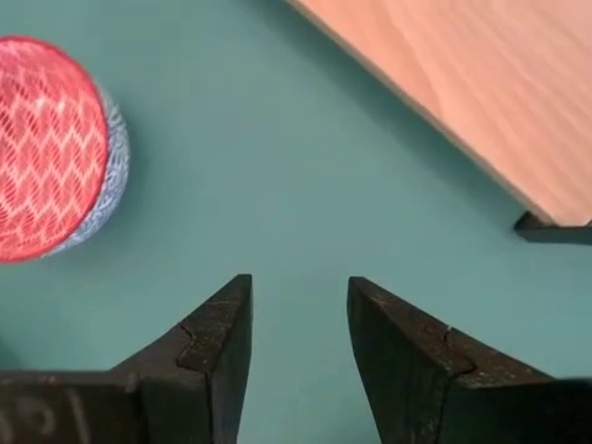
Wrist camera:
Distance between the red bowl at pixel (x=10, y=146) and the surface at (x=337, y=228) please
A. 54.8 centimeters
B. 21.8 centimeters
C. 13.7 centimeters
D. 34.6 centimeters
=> B
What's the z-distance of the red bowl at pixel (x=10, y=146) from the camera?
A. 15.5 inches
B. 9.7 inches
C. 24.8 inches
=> B
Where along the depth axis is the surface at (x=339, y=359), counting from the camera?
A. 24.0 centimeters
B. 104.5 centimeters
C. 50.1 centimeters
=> A
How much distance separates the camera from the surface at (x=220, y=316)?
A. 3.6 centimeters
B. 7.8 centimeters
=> B
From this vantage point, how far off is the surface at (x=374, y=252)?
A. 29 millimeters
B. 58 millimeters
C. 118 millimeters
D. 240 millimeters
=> D
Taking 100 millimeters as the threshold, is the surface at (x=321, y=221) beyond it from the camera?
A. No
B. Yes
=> B
